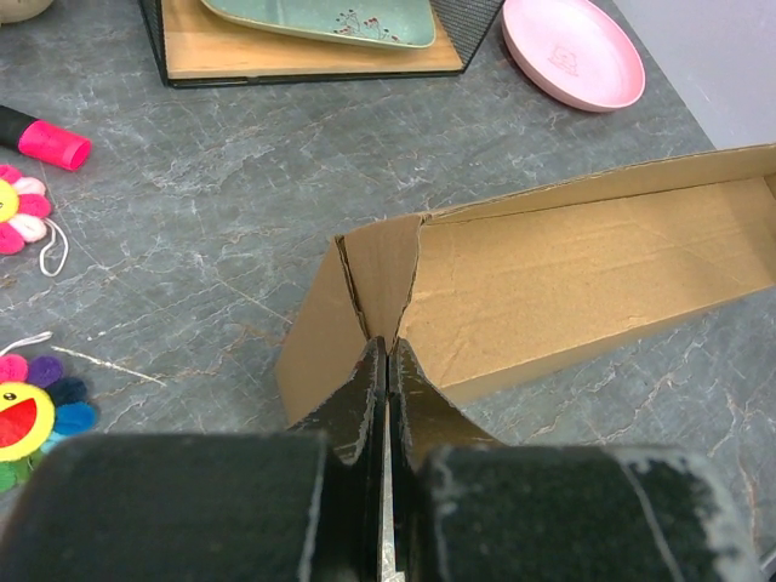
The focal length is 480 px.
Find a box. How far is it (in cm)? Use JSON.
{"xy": [507, 290], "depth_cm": 18.5}
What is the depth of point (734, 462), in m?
0.420
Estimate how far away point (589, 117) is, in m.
0.556
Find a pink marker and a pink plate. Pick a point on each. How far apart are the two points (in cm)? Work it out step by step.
Pink marker: at (30, 136), depth ≈ 30.8 cm
Pink plate: at (566, 45), depth ≈ 58.9 cm
Gap across the image ≈ 49.9 cm
Depth gap = 58.9 - 30.8 = 28.1 cm
Distance = √(gap across the image² + depth gap²) = √(49.9² + 28.1²) = 57.3 cm
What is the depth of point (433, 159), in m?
0.443
